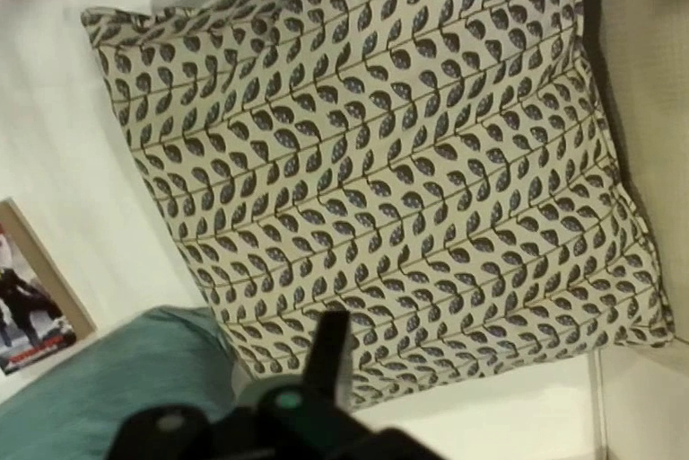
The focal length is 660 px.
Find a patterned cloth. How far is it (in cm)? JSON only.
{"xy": [358, 110], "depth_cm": 52.7}
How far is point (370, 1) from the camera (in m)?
0.514
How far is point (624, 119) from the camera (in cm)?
62.3
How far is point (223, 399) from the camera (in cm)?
71.5
